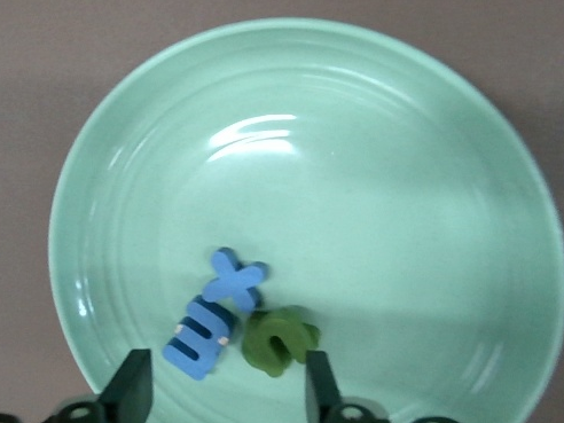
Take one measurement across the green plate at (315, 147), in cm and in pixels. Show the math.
Physical span ≈ 19.6 cm
Edge pixels: (53, 294), (552, 202)
Span in the image = sqrt((552 - 53)^2 + (294 - 202)^2) = 507 px
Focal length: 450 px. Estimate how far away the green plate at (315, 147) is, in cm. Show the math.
Distance = focal length * physical span / span in the image = 450 * 19.6 / 507 = 17.4 cm
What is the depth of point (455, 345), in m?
0.174
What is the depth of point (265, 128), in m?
0.178
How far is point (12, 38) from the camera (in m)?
0.204
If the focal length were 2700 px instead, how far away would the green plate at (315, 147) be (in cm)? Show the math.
Distance = focal length * physical span / span in the image = 2700 * 19.6 / 507 = 104.4 cm
